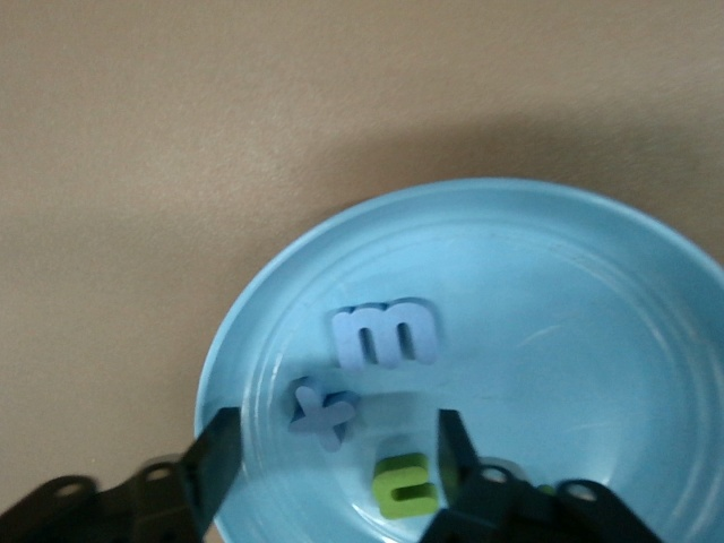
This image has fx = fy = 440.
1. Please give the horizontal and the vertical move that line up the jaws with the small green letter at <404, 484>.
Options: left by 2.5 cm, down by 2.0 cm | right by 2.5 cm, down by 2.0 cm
right by 2.5 cm, down by 2.0 cm
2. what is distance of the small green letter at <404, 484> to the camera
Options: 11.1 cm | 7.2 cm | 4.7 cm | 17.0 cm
17.0 cm
